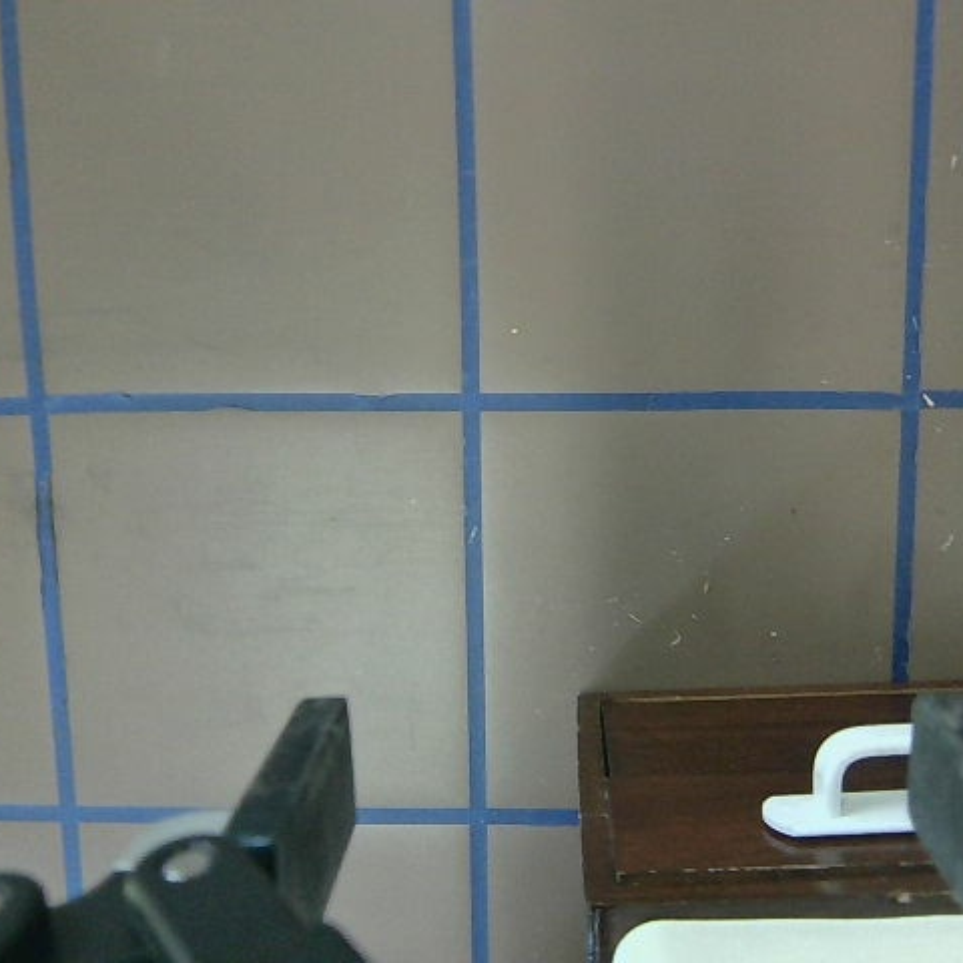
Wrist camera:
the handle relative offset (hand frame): 9 centimetres right / 13 centimetres down / 18 centimetres forward.
